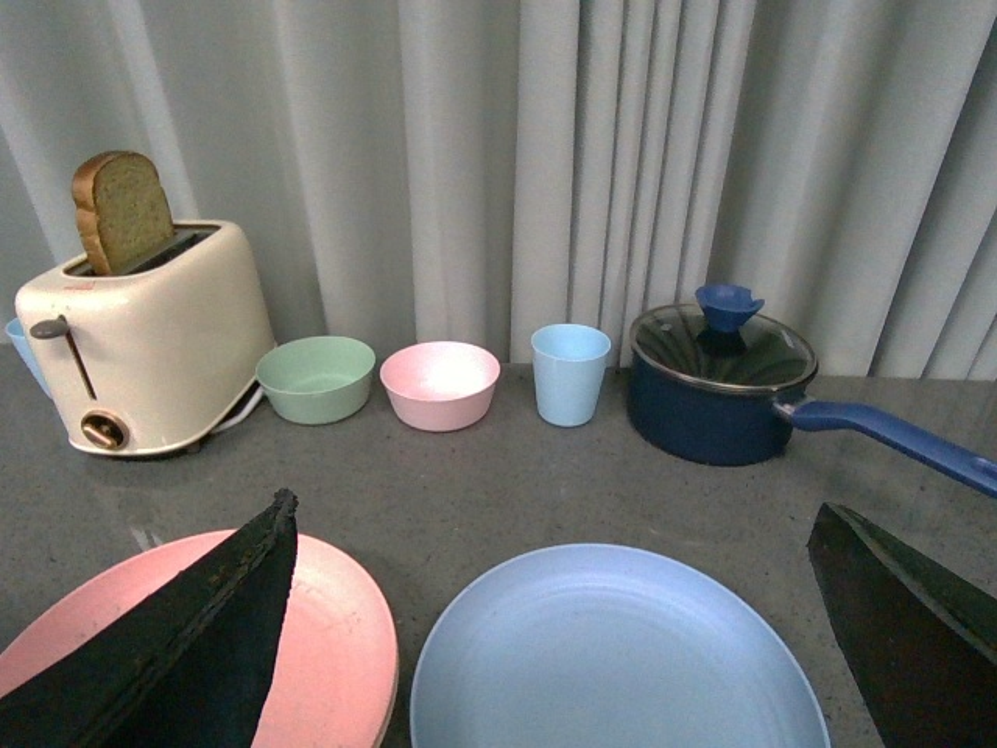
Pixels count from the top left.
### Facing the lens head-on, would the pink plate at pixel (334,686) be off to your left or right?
Right

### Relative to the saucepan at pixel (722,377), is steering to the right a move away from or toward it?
Toward

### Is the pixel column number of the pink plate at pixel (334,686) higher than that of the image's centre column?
No

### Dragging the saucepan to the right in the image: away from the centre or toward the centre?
Away from the centre

